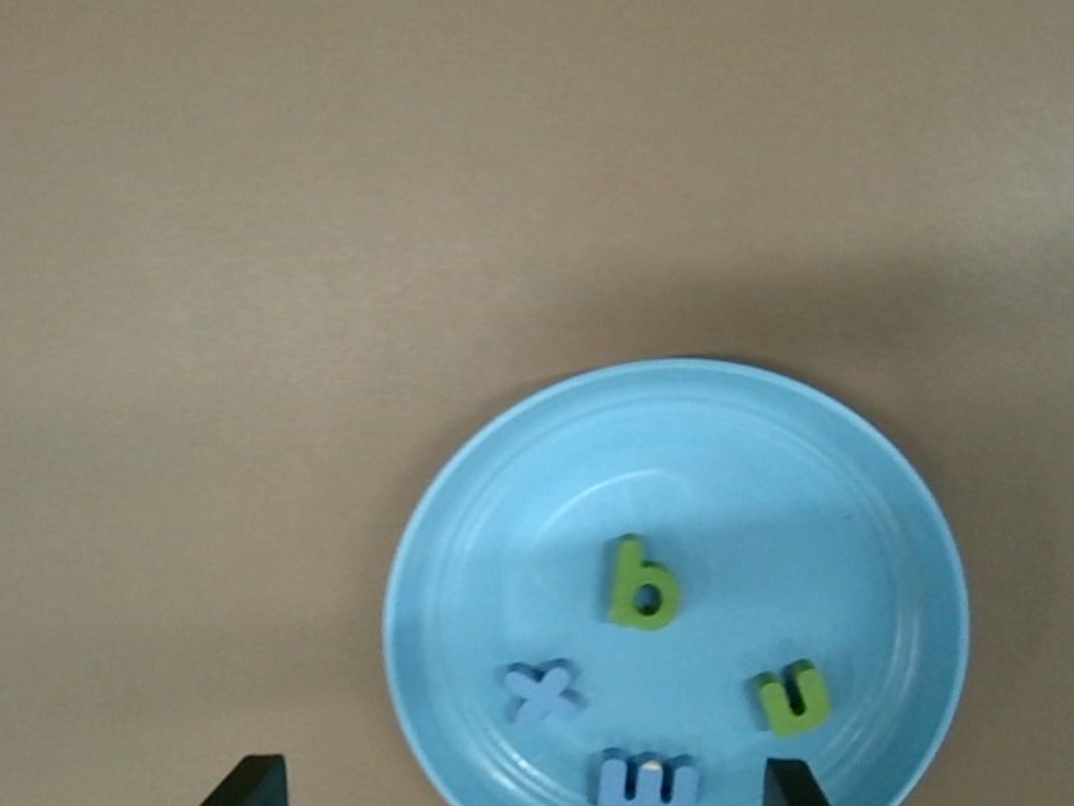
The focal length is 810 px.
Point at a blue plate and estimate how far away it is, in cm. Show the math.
Position in the image: (736, 470)
Endpoints: (415, 758), (934, 498)
Size in pixels = sqrt((934 - 415)^2 + (758 - 498)^2) = 580 px
Physical size: about 19.9 cm
Distance from the camera = focal length * physical size / size in pixels = 810 * 19.9 / 580 = 27.8 cm
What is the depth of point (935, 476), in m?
0.286
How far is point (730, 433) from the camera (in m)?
0.278
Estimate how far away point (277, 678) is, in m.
0.315
